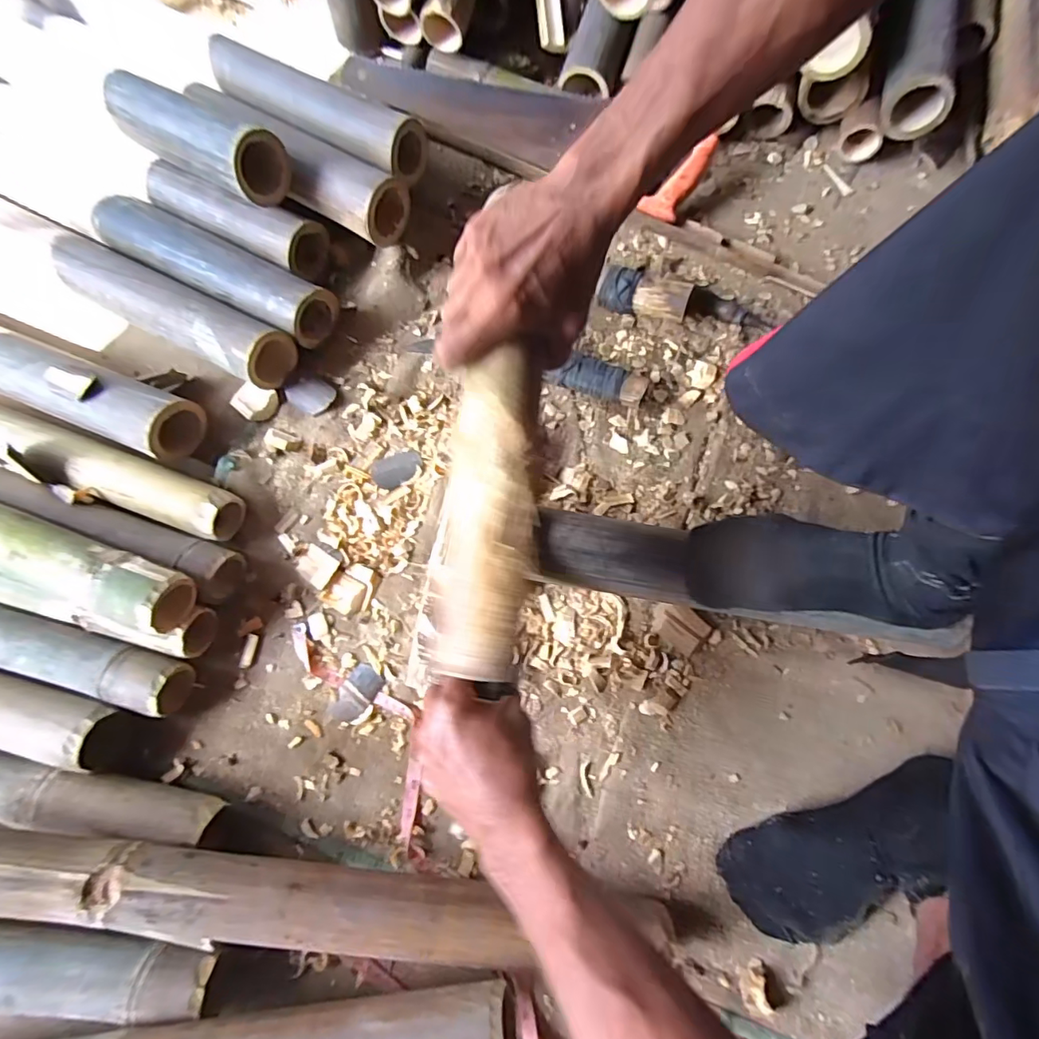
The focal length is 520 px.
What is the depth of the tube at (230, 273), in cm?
64.3
